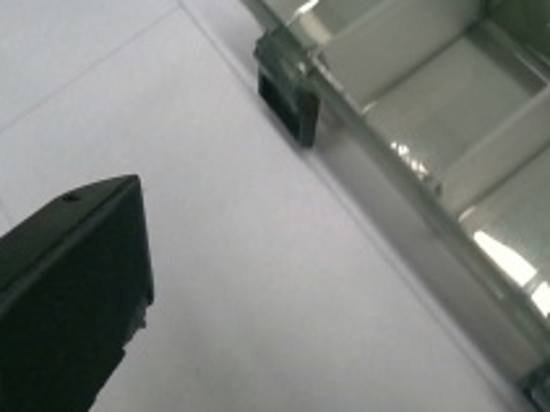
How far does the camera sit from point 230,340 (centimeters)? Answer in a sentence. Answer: The estimated depth of point 230,340 from the camera is 17.6 centimeters.
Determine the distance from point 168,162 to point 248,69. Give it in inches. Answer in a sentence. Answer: The distance from point 168,162 to point 248,69 is 1.7 inches.
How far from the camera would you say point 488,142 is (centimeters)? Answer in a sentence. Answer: The z-distance from the camera to point 488,142 is 13.0 centimeters.
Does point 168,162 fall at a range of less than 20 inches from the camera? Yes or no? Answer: yes
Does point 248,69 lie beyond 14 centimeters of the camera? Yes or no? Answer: yes
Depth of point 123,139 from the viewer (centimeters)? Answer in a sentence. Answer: In camera coordinates, point 123,139 has a depth of 20.9 centimeters.
